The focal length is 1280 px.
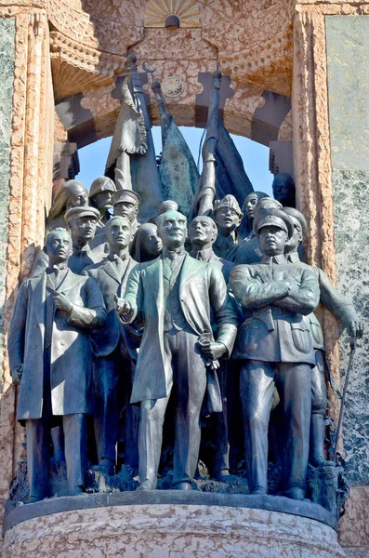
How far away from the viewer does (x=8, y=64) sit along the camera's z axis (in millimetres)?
10961

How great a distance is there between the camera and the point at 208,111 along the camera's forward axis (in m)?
11.8

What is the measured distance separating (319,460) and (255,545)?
1.14 meters

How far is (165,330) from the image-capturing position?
28.5ft

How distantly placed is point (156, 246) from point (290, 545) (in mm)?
2807

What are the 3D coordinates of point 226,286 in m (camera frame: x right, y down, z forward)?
(0.30, 0.06, 9.15)

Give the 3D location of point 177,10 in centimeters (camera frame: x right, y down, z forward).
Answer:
(-7, -258, 1228)

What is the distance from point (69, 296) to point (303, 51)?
3.43 meters

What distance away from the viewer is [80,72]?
1170cm

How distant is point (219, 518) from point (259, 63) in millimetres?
5070

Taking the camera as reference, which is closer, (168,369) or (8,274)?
(168,369)

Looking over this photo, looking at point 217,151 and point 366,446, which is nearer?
point 366,446

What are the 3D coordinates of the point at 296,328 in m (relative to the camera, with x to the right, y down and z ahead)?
(0.79, 0.35, 8.95)

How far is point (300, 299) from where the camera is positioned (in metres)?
8.91

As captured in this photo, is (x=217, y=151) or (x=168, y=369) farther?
(x=217, y=151)

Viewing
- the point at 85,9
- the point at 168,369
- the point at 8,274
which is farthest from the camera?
the point at 85,9

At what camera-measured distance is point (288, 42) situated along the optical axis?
37.4 ft

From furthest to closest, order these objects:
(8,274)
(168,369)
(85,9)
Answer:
(85,9)
(8,274)
(168,369)

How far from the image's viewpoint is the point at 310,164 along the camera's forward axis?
10.6 m

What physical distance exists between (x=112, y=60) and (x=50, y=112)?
898 mm

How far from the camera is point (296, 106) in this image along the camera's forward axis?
36.6 feet

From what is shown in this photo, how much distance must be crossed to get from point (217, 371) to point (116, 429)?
82 centimetres

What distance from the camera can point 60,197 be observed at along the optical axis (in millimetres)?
10648
